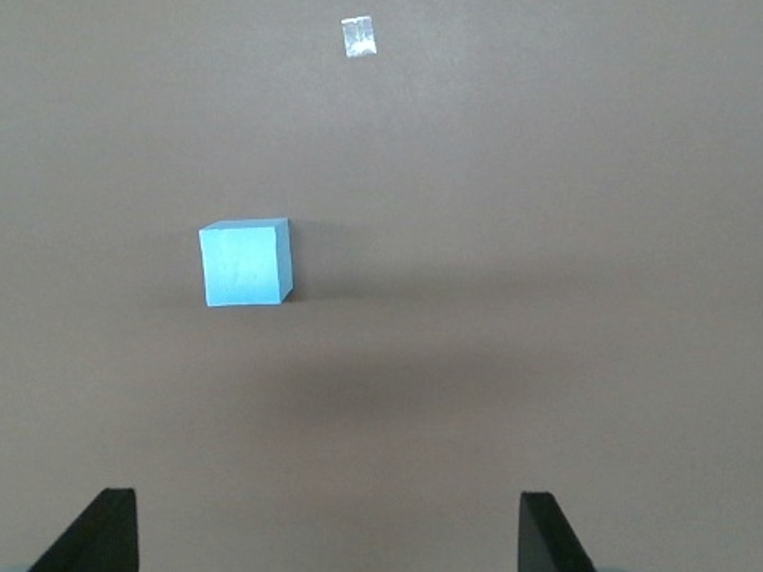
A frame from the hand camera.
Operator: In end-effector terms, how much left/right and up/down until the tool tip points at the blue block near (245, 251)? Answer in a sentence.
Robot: Depth aside, aligning with the blue block near (245, 251) needs a move of 8.6cm left and 3.9cm up.
